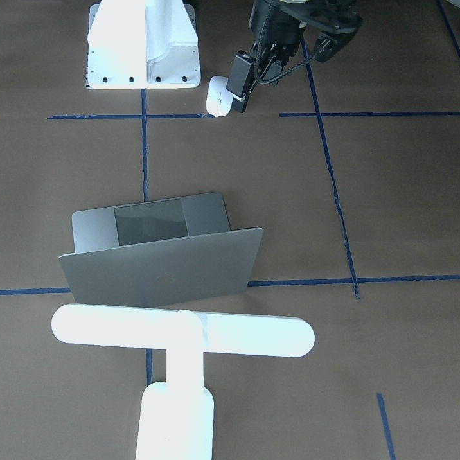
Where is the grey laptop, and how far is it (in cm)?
(176, 251), 66.5 cm
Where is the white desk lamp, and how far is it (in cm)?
(176, 418), 42.2 cm
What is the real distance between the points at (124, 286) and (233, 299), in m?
0.224
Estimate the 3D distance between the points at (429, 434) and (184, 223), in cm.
56.5
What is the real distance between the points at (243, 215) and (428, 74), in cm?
62.2
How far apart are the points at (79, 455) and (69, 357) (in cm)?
15.8
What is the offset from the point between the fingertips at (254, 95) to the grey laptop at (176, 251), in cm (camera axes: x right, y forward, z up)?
-12.3, -3.1, -24.4
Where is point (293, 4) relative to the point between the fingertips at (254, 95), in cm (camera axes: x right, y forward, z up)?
2.0, -15.9, 6.1
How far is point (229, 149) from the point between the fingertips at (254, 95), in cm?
27.8
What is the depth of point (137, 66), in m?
1.027
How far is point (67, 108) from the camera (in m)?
1.001
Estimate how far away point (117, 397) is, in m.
0.755
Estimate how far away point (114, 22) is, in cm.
99.5
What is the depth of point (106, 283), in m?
0.702
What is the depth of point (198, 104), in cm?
101.7
